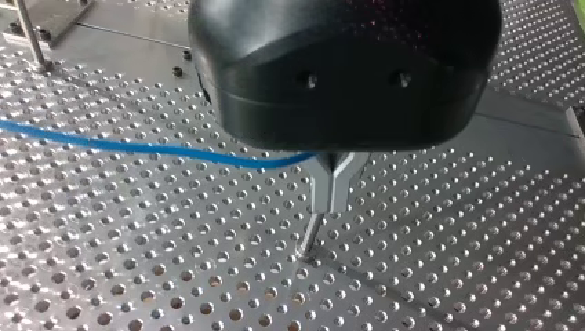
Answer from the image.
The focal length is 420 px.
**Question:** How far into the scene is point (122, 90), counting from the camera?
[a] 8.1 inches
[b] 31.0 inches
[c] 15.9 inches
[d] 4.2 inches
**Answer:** [c]

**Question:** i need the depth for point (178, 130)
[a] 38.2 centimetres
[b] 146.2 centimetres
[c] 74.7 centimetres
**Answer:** [a]

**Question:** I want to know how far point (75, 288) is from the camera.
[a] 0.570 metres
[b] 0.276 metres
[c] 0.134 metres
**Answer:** [b]

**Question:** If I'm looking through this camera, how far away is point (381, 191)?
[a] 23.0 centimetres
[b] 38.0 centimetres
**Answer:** [b]

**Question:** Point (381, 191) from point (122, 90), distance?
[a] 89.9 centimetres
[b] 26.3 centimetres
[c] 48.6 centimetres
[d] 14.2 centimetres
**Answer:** [b]

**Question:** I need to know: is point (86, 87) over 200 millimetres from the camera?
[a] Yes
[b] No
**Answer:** [a]

